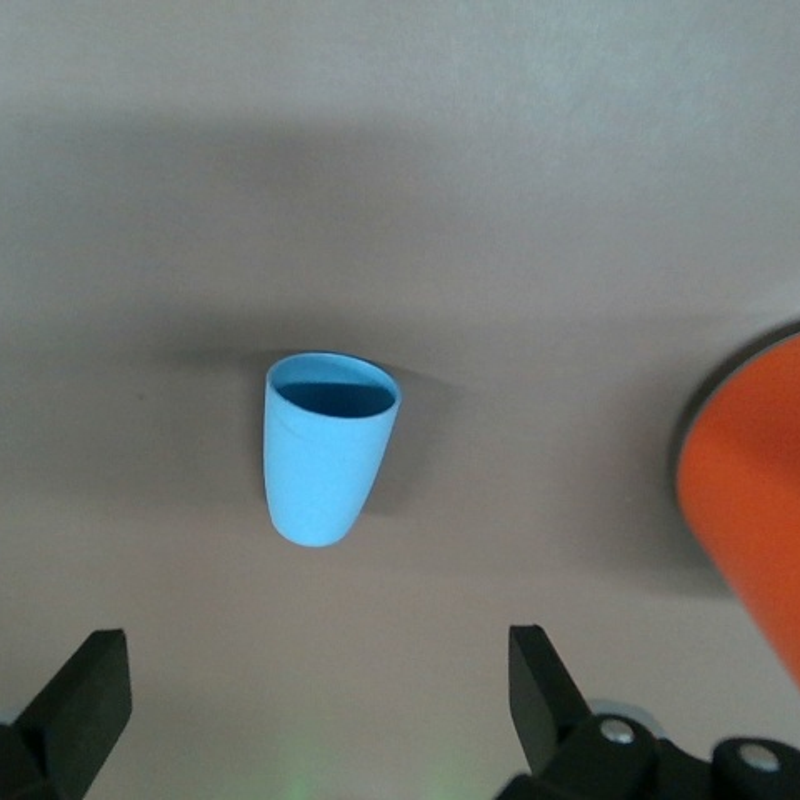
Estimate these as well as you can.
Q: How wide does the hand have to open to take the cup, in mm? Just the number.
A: 72
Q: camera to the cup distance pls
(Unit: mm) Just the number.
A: 361
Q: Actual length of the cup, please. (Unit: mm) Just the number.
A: 120
